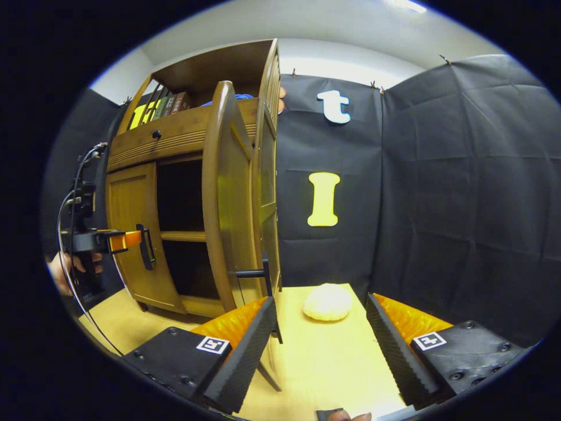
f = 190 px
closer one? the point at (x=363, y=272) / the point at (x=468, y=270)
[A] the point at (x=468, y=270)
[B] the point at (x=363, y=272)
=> [A] the point at (x=468, y=270)
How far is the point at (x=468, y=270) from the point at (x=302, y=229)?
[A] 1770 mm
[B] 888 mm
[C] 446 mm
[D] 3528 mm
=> [B] 888 mm
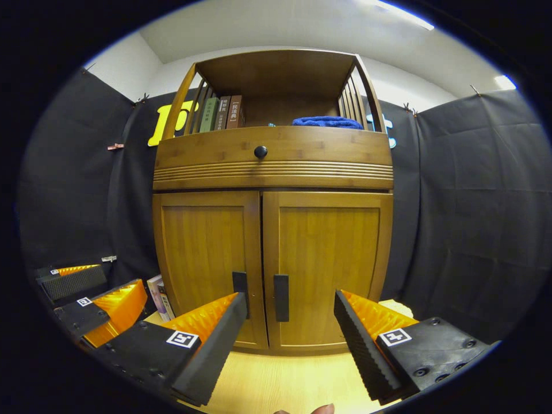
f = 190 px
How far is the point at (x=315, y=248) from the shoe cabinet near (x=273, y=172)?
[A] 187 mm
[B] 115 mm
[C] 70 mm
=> [A] 187 mm
